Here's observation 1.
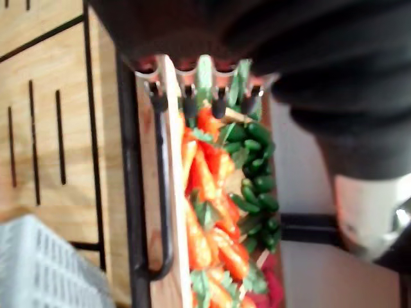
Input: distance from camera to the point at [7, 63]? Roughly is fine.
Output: The estimated depth of the point at [7, 63] from the camera is 23 centimeters.
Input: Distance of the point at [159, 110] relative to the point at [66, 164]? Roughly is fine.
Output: distance from the point at [66, 164] to the point at [159, 110] is roughly 14 centimeters
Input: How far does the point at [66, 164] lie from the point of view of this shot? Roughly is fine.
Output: The camera is separated from the point at [66, 164] by 21 centimeters.
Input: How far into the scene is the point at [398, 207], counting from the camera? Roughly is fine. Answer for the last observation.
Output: The distance from the camera to the point at [398, 207] is 17 centimeters.
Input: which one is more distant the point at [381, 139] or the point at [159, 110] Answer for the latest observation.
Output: Given the point at [381, 139] and the point at [159, 110], the farther one from the lens is the point at [159, 110].
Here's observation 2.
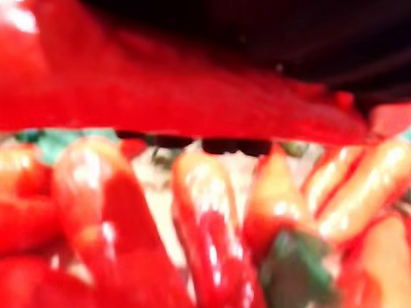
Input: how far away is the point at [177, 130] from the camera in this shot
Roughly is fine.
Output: From the lens, the point at [177, 130] is about 5 centimeters away.
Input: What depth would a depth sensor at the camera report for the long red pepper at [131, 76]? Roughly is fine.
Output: The camera sees the long red pepper at [131, 76] at a depth of 4 centimeters.
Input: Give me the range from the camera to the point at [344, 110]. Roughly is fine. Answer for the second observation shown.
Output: The point at [344, 110] lies at roughly 7 centimeters from the camera.
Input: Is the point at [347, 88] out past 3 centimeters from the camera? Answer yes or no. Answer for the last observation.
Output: yes
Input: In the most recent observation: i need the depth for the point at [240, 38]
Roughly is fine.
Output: The distance from the camera to the point at [240, 38] is 5 centimeters.
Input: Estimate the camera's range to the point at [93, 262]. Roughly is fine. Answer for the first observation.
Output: The z-distance from the camera to the point at [93, 262] is 19 centimeters.
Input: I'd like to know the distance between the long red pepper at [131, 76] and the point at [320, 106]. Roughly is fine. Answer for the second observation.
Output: Straight-line distance, the long red pepper at [131, 76] to the point at [320, 106]: 5 centimeters.
